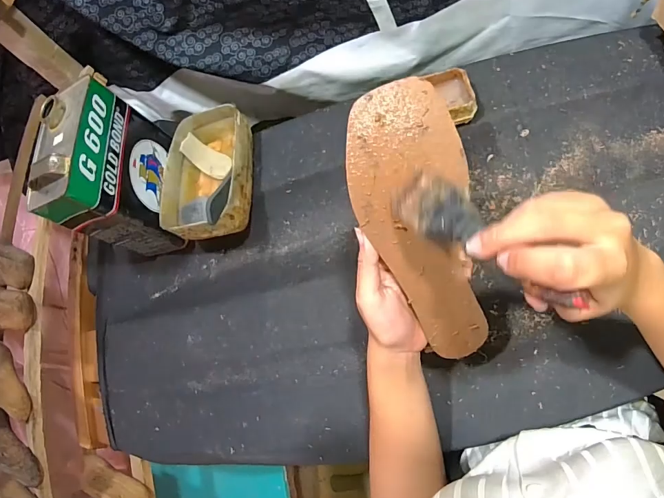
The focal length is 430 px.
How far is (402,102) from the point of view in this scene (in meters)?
0.287

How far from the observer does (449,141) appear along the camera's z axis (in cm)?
28.9

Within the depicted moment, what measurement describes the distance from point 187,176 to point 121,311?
0.257 meters

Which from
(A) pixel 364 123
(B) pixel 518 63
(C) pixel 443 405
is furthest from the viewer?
(B) pixel 518 63

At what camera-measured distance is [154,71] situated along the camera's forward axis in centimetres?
70.2

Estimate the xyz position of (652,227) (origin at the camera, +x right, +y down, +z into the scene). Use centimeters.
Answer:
(35.1, -1.6, 37.3)

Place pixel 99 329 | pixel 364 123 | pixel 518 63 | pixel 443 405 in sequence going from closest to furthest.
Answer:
1. pixel 364 123
2. pixel 443 405
3. pixel 518 63
4. pixel 99 329

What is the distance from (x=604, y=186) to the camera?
41.8 cm

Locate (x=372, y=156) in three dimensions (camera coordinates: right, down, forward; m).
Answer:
(0.028, -0.065, 0.295)

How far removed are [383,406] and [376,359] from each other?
51mm

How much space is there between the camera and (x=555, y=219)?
0.183 metres

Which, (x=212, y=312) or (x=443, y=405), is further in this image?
(x=212, y=312)

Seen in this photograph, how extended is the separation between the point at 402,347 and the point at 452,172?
0.478ft

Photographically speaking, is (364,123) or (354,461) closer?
(364,123)

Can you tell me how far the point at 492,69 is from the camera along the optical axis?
500 millimetres

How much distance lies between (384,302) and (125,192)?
1.223 feet

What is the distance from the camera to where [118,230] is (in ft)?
1.784

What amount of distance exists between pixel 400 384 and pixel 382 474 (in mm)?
105

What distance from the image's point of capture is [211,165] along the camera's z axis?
61.3cm

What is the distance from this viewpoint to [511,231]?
193 mm

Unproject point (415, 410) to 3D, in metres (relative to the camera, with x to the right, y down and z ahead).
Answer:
(0.069, 0.146, 0.358)

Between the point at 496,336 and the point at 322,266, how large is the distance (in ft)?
0.753

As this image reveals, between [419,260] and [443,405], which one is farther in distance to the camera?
[443,405]
